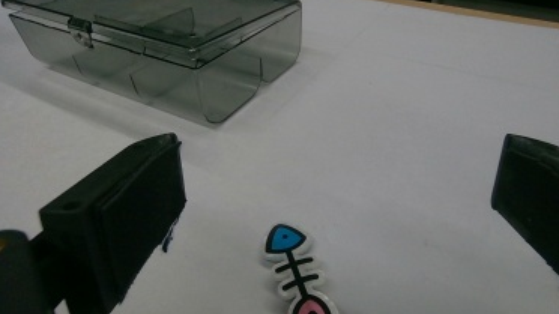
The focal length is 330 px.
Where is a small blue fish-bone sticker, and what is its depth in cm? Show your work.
Position in the image: (286, 238)
Edges: (268, 238), (305, 238)
Size in pixels = 305 − 268 = 37 px
True size ≈ 1.6 cm
Depth = focal length × true size / size in pixels = 330 × 1.6 / 37 = 14.3 cm
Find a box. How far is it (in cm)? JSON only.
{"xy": [179, 44], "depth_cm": 17.7}
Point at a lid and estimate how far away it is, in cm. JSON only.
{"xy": [227, 12], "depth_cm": 29.3}
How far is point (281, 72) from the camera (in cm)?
26.0
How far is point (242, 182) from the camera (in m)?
0.172
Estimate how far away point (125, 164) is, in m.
0.069
